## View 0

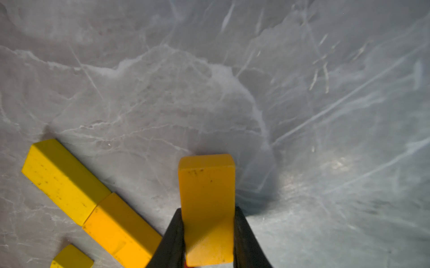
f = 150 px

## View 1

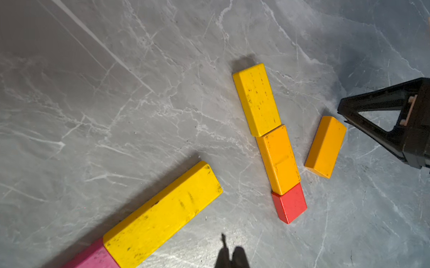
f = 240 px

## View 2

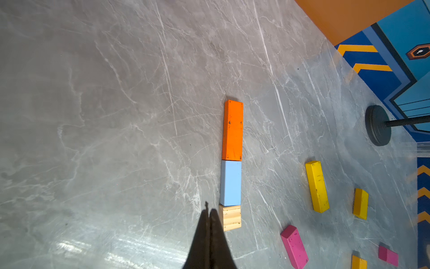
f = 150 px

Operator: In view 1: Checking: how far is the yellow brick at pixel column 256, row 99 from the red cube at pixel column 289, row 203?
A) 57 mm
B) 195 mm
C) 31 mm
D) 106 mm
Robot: D
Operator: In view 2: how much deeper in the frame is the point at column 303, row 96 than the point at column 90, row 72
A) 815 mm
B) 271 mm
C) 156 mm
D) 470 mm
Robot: C
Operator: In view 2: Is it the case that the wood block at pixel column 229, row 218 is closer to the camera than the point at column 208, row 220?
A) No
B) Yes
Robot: A
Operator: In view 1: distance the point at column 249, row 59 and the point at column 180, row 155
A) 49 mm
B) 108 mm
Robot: B
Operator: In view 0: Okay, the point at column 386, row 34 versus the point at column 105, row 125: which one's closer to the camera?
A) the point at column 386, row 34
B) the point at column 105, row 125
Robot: A
